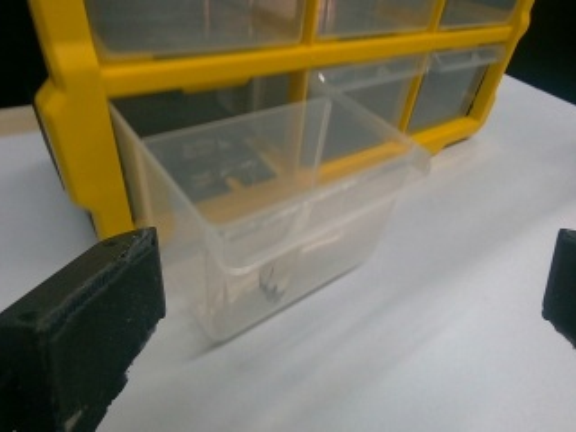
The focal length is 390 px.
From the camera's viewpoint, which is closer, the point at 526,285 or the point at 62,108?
the point at 62,108

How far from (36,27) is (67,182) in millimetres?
66

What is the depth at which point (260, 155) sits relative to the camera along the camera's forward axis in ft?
0.736

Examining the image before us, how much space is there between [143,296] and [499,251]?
288mm

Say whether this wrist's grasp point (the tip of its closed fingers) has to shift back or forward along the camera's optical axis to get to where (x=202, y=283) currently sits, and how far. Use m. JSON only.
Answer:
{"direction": "forward", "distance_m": 0.059}

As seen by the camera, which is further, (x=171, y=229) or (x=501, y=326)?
(x=501, y=326)

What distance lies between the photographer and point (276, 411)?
0.193 meters

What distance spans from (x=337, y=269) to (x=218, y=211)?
8.0cm

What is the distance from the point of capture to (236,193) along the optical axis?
23.1 cm

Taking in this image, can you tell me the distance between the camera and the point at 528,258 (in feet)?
0.950

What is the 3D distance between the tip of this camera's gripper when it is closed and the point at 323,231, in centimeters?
4.8

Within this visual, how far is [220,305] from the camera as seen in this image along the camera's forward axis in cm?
17.9

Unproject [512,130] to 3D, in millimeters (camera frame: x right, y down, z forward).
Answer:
(274, -105, 456)

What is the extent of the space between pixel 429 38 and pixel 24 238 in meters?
0.317

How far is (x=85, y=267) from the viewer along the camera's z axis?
0.072 meters

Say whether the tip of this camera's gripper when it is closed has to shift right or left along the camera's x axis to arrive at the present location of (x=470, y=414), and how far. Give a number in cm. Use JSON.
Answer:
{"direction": "right", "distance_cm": 7.7}

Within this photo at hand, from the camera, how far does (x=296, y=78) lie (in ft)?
0.803

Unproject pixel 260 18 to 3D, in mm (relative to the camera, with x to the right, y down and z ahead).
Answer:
(-15, -106, 212)

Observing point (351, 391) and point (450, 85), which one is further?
point (450, 85)

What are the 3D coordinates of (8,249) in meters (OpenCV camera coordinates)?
(-0.173, 0.021, 0.256)

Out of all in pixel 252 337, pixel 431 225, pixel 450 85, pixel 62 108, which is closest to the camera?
pixel 62 108

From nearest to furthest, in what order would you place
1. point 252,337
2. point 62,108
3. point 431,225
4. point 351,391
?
point 62,108
point 351,391
point 252,337
point 431,225

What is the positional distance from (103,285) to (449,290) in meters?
0.240

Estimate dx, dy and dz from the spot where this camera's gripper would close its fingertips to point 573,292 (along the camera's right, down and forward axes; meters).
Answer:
(0.041, 0.009, -0.035)

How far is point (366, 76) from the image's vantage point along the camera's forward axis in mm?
268

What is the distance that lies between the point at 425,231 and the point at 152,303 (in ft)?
0.852

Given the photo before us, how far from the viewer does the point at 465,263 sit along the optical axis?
280 millimetres
